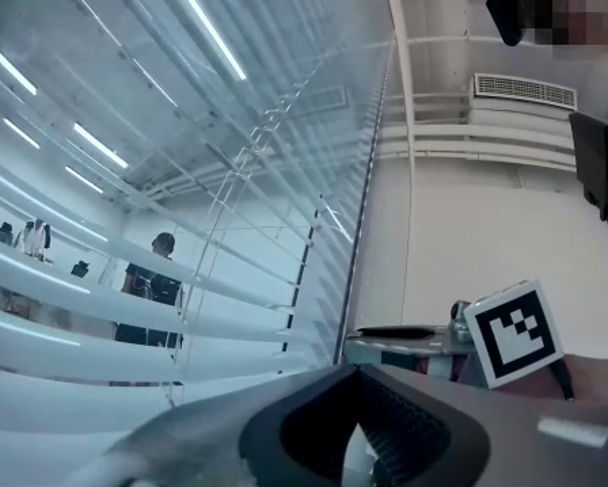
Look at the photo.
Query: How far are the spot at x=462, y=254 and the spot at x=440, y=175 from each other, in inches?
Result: 36.6 in.
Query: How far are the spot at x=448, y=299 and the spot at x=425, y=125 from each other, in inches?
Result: 57.9 in.
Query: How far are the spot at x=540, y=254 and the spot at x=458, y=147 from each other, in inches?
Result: 49.3 in.
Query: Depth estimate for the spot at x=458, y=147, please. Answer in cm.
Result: 142.6 cm.
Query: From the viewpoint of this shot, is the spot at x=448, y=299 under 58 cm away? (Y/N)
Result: N.
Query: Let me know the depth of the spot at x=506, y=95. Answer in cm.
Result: 94.6 cm.
